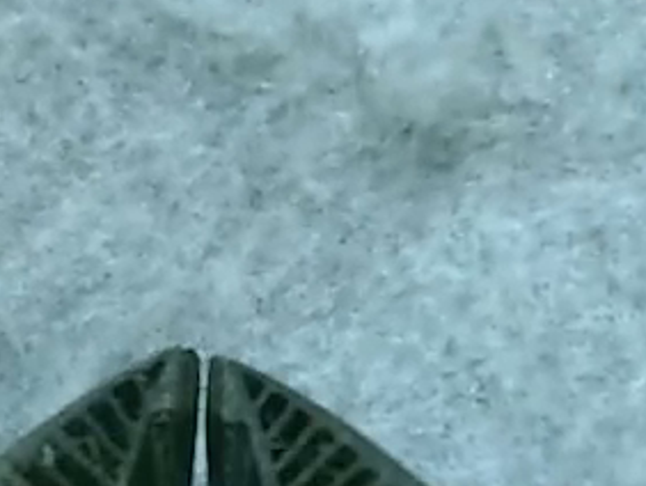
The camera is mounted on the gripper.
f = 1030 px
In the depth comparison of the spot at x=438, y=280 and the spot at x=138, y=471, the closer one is the spot at x=138, y=471.
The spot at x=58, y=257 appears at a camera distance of 14.7 cm.
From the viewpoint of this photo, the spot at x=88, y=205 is 14.8 cm away.
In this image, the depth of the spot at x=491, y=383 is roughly 14.3 cm.
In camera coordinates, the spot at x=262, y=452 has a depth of 10.9 cm.
